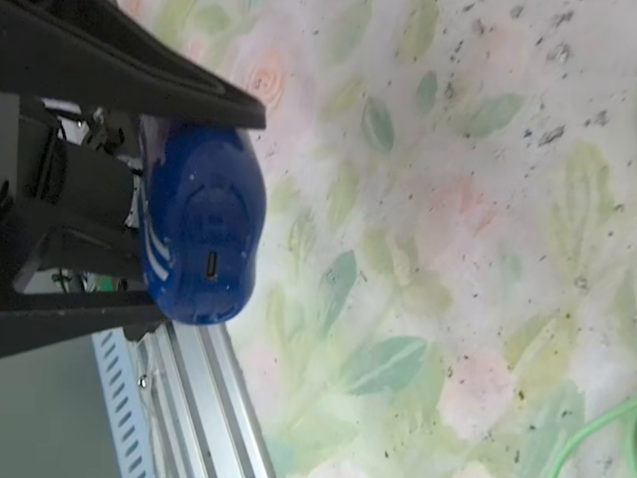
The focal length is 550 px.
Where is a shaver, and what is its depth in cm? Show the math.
Location: (202, 225)
Edge pixels: (189, 323), (213, 126)
Span in the image = sqrt((213 - 189)^2 + (323 - 126)^2) = 198 px
Real span ≈ 5.7 cm
Distance from the camera = focal length * real span / span in the image = 550 * 5.7 / 198 = 15.8 cm
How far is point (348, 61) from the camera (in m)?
0.32
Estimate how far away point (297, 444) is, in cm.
30.2
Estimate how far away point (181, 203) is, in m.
0.16
